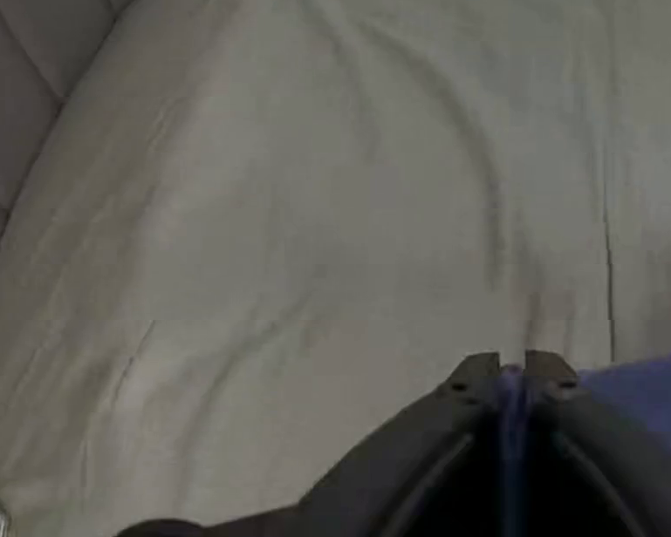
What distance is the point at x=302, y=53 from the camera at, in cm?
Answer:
That's 44.4 centimeters.
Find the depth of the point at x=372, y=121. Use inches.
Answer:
Maybe 15.1 inches.
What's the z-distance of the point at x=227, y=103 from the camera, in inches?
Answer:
It's 17.5 inches away.
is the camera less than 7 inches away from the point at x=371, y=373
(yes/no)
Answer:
No
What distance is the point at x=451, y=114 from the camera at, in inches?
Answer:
Its depth is about 14.3 inches.
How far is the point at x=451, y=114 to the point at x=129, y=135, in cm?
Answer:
approx 31.6 centimeters
